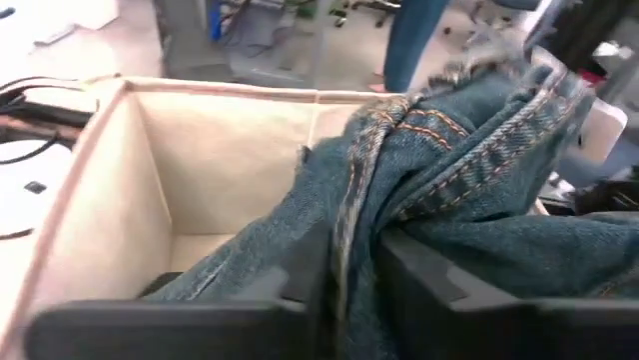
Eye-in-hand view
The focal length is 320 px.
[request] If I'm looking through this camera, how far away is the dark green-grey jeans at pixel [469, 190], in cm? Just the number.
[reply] 9.3
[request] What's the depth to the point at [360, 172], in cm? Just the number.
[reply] 9.1
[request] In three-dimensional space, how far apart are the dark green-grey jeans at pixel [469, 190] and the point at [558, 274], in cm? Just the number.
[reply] 4.4
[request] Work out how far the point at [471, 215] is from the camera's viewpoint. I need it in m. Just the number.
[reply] 0.098
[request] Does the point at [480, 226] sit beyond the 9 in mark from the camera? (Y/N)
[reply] N.
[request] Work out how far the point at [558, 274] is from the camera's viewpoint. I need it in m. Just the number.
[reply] 0.103
